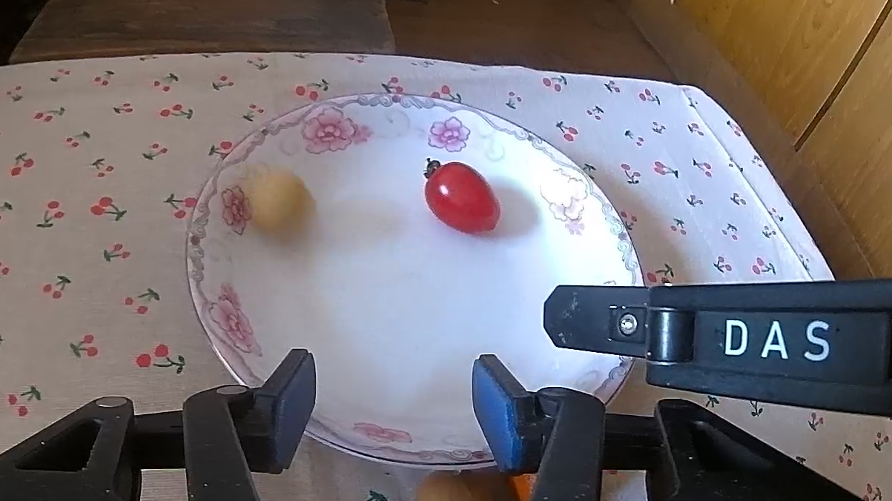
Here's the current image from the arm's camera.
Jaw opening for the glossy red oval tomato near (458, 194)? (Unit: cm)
3.2 centimetres
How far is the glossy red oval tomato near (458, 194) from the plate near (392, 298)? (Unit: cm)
5.4 centimetres
